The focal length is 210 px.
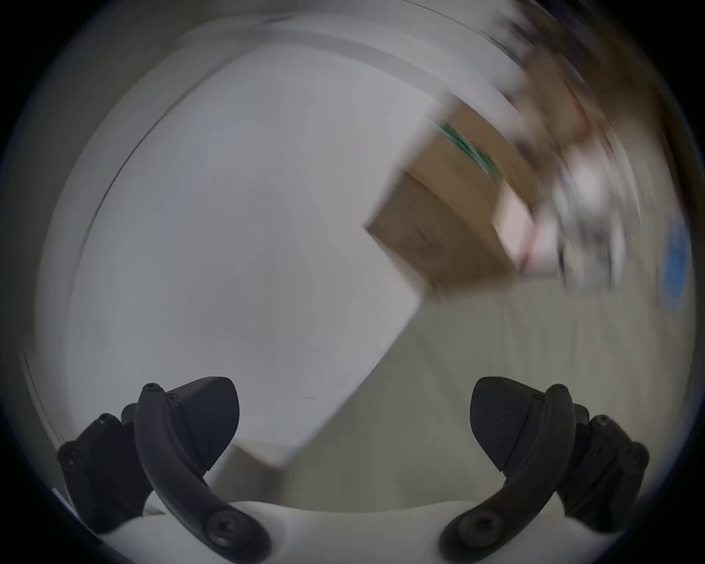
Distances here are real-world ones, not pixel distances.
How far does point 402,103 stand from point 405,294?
149.4cm

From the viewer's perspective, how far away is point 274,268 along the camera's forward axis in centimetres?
105.8

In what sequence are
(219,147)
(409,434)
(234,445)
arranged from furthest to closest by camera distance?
1. (219,147)
2. (234,445)
3. (409,434)

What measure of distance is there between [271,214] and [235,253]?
299 millimetres

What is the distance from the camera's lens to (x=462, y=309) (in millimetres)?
825

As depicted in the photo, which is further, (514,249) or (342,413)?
(342,413)

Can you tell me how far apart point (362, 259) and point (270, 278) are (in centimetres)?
51.0

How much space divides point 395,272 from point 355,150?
2.647ft

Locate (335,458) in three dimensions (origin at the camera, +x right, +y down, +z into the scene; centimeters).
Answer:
(-6.8, 71.8, 65.3)

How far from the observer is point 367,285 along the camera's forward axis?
111.4cm

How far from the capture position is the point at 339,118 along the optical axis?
1.154 metres

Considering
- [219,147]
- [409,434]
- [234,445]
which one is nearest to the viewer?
[409,434]

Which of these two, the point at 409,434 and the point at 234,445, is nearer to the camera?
the point at 409,434

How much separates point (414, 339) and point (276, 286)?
2.524 feet

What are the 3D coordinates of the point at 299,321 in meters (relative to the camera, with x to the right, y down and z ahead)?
(-0.280, 0.203, 1.056)

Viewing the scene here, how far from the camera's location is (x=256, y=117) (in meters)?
1.086

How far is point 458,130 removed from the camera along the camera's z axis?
1.816ft

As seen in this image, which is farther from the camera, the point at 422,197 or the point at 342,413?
the point at 342,413

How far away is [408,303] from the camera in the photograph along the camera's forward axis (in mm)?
1135

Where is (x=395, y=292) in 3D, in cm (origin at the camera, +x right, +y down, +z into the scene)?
(23.8, 5.3, 113.0)

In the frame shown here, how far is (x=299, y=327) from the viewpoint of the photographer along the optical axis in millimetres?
1054

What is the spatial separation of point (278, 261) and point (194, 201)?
0.735 meters

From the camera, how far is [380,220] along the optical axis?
922mm
